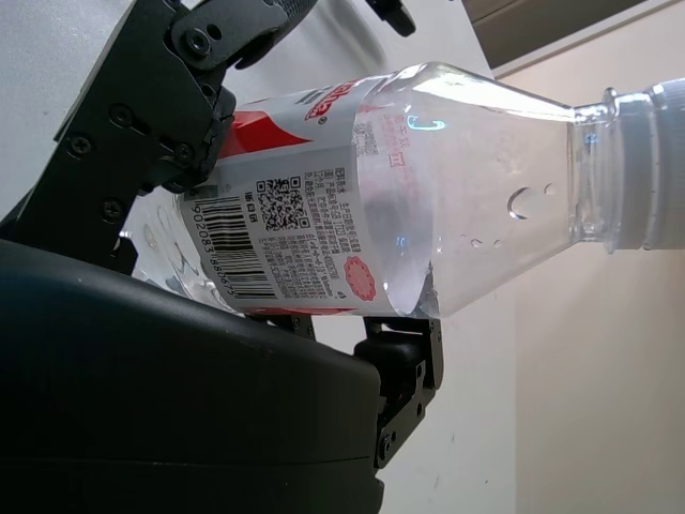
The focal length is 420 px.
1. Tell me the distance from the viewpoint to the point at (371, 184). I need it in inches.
3.3 inches
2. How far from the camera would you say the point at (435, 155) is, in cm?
8.5 centimeters
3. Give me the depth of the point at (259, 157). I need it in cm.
9.0 centimeters
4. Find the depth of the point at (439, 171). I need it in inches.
3.4 inches
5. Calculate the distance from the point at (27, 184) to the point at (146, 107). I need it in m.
0.138 meters
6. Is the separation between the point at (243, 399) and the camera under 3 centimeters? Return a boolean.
false
